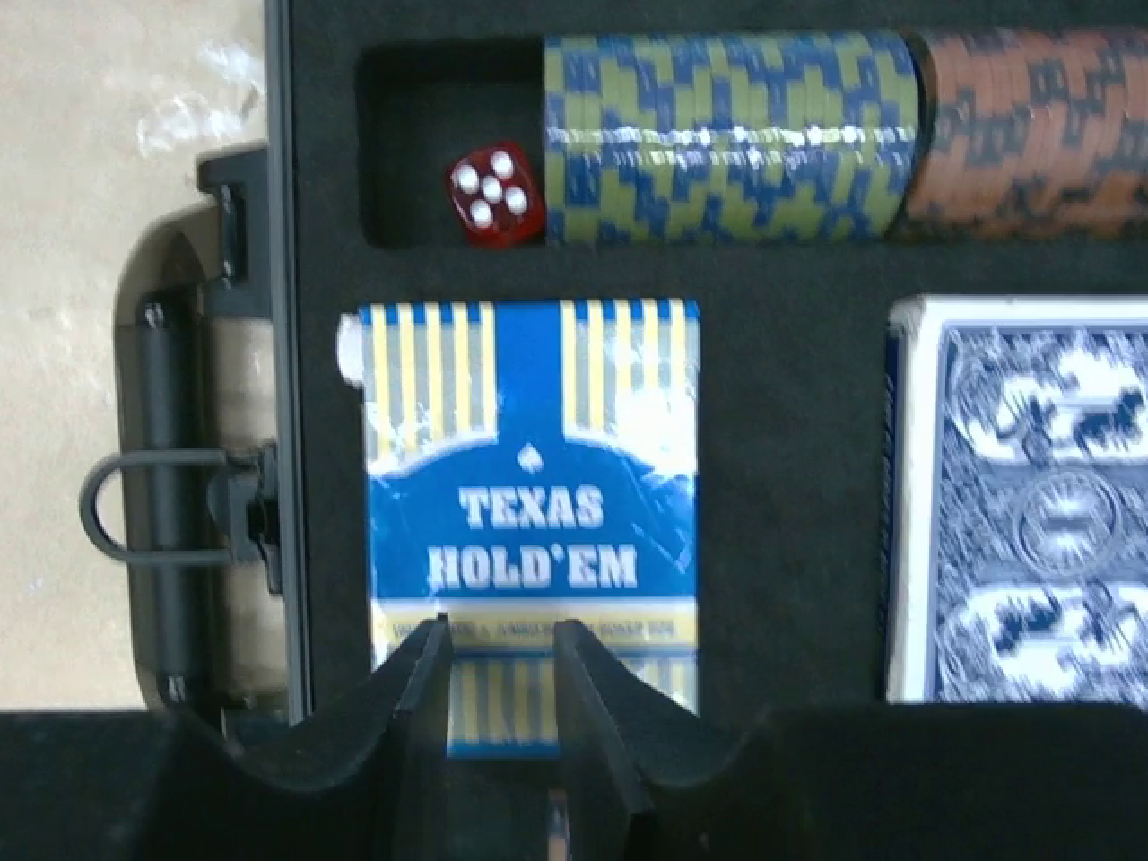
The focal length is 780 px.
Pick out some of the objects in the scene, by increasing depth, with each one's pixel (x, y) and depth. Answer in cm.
1. blue Texas Hold'em box: [530, 467], 15.2 cm
2. red die: [495, 198], 16.2 cm

